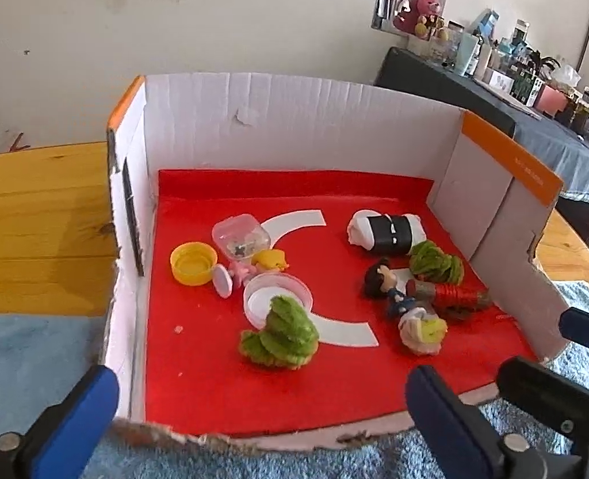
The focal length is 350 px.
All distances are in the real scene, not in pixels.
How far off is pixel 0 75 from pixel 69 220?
1184 millimetres

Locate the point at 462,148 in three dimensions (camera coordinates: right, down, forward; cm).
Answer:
(15.8, -8.7, 29.7)

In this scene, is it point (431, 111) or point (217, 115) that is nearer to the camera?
point (217, 115)

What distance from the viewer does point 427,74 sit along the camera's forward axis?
0.998 metres

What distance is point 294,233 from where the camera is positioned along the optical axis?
27.4 centimetres

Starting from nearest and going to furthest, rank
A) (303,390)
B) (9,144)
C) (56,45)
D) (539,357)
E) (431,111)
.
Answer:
(303,390) < (539,357) < (431,111) < (56,45) < (9,144)

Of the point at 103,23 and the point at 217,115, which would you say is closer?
the point at 217,115

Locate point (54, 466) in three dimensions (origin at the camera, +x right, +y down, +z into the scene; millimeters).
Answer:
(-54, 51, 54)

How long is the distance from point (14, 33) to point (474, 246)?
1395 millimetres

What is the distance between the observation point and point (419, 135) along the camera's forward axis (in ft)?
0.992

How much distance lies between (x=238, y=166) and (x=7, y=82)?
4.065ft

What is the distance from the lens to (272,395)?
0.545 ft

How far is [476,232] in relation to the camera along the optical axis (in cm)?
28.2

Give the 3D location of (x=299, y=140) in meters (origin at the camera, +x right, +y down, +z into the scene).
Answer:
(0.006, -0.083, 0.288)

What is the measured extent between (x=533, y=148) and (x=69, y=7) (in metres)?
1.435

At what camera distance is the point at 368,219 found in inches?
10.77

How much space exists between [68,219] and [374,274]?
24.8 cm

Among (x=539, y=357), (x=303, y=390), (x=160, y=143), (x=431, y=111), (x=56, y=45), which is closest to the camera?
(x=303, y=390)

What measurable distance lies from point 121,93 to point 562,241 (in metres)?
1.287

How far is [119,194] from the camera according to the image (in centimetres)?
16.1

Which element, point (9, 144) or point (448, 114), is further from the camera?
point (9, 144)

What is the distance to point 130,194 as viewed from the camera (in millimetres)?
183

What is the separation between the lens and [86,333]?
0.576 ft
